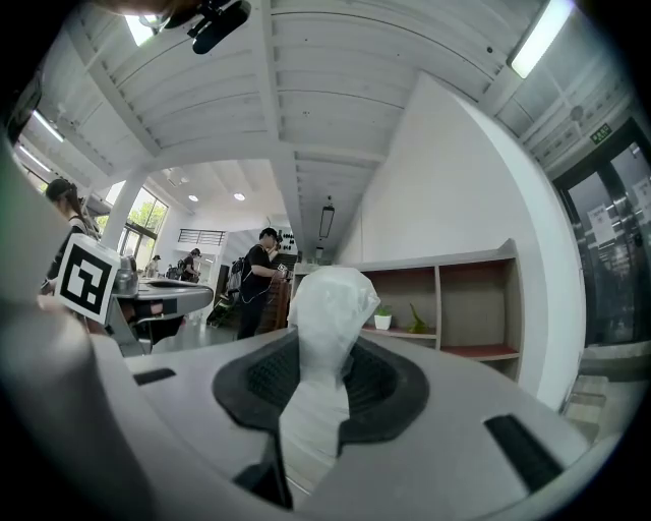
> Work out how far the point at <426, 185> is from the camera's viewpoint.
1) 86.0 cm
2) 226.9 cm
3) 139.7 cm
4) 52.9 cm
1)
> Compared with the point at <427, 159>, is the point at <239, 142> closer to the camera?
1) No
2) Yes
1)
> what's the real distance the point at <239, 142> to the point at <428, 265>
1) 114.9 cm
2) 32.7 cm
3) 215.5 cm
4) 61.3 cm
3)
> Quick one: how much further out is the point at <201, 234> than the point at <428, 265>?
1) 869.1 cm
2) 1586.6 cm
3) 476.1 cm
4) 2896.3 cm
3)
